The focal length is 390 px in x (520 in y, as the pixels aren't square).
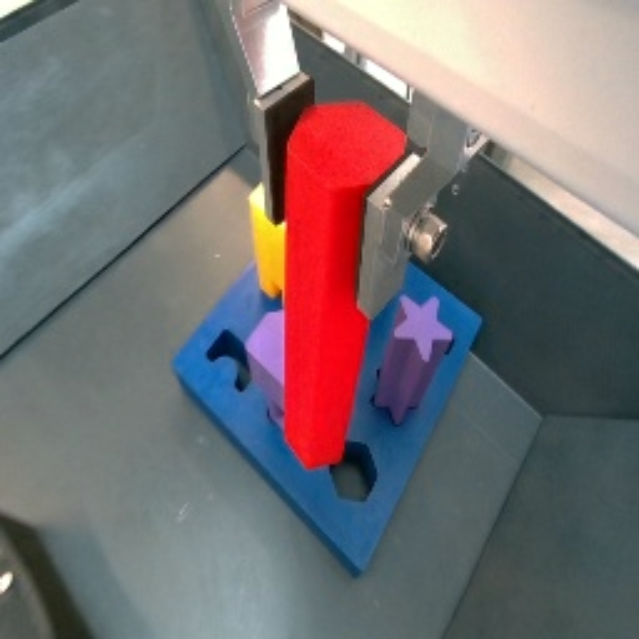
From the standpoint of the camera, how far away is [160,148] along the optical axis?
0.507 meters

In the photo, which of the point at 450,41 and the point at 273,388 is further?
the point at 273,388

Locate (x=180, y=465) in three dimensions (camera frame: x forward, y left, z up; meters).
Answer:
(0.390, 0.132, -0.110)

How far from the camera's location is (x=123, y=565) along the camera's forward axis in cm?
35.3

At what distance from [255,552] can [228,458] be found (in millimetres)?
74

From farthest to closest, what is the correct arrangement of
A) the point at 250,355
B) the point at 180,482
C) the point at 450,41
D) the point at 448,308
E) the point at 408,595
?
1. the point at 448,308
2. the point at 180,482
3. the point at 408,595
4. the point at 250,355
5. the point at 450,41

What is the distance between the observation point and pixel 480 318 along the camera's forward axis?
405 millimetres

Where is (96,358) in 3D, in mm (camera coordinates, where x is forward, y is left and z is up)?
(434, 242, -33)

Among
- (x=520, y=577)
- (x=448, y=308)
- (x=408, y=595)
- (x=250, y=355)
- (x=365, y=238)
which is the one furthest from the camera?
(x=448, y=308)

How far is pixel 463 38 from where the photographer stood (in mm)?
68

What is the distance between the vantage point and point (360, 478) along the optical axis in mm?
382

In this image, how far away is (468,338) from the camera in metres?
0.397

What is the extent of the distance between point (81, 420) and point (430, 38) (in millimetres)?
441

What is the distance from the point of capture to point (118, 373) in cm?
42.7

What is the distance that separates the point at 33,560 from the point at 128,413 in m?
0.122

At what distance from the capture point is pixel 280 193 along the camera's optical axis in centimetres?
14.3

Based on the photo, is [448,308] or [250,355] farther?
[448,308]

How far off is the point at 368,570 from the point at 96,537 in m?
0.255

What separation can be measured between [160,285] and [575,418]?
0.470 metres

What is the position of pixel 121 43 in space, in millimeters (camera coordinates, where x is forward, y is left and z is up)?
(478, 237, 256)

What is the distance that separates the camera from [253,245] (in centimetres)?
50.1

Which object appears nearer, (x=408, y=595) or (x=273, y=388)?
(x=273, y=388)

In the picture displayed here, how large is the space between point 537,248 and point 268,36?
1.063ft
